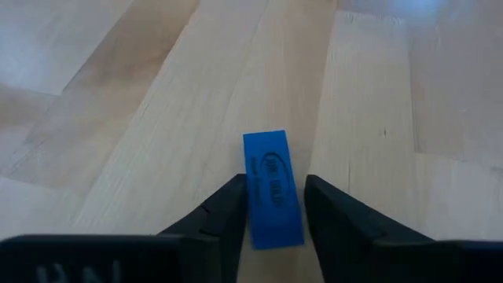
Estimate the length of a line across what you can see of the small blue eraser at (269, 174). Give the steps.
Physical size ~ 4.9 cm
Endpoints: (264, 132), (278, 247)
Apparent size = sqrt((278 - 264)**2 + (247 - 132)**2) = 116 px
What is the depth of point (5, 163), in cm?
12.1
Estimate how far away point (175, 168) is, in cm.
11.7
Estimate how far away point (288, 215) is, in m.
0.10
